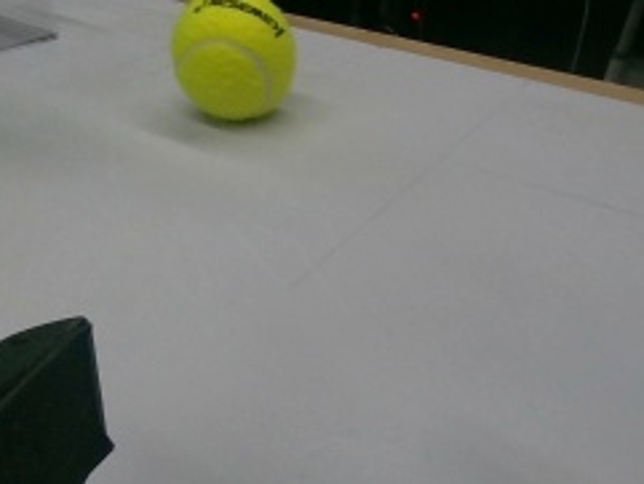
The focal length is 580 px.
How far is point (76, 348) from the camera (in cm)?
8.0
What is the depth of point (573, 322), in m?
0.21
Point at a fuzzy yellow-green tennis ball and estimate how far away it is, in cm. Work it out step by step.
Position in the image: (231, 36)
Endpoints: (175, 60), (295, 60)
Apparent size = 295 - 175 = 120 px
Real size ~ 6.1 cm
Distance = focal length * real size / apparent size = 580 * 6.1 / 120 = 29.5 cm
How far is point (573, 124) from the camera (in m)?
0.34
